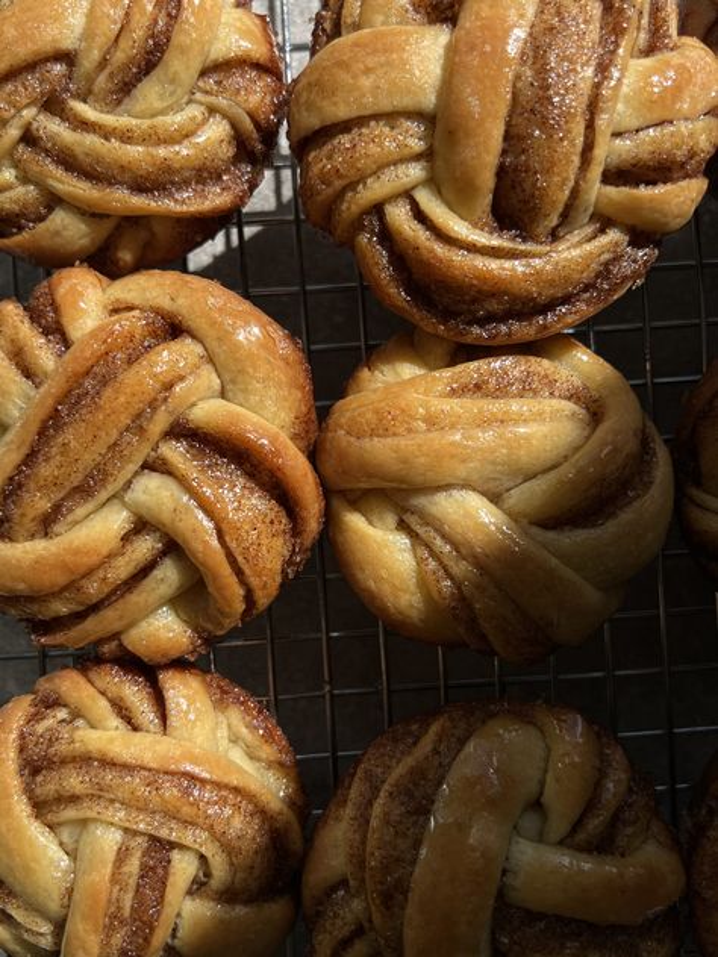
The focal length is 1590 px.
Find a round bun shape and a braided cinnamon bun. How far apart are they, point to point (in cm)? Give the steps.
Round bun shape: at (494, 842), depth ≈ 38.2 cm
Braided cinnamon bun: at (493, 491), depth ≈ 39.9 cm
Difference in the image plane ≈ 8.5 cm
Depth difference = 39.9 − 38.2 = 1.7 cm
Total distance = √(difference in the image plane² + depth difference²) = √(8.5² + 1.7²) = 8.7 cm
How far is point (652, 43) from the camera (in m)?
0.391
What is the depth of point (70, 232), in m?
0.415
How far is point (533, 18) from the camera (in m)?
0.382
